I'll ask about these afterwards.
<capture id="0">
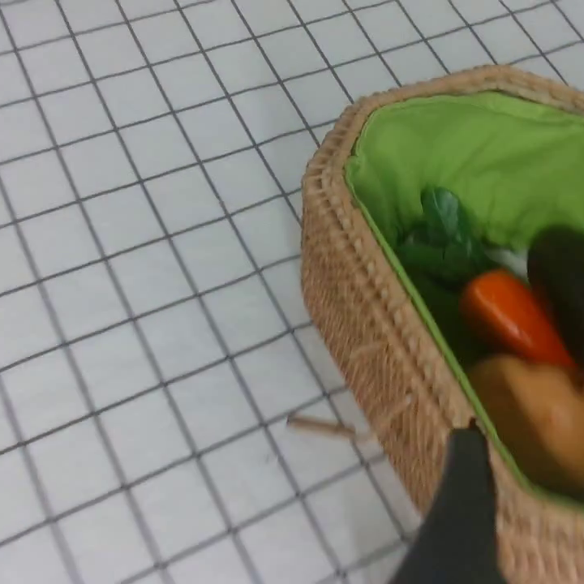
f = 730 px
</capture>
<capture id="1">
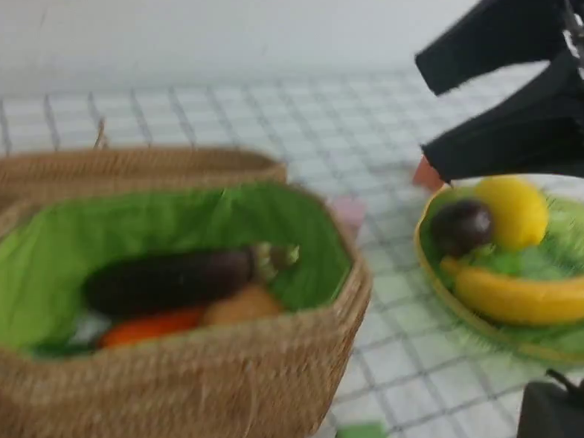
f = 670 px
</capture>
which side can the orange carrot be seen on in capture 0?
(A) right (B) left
(A)
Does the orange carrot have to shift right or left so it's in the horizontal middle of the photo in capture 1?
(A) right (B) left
(A)
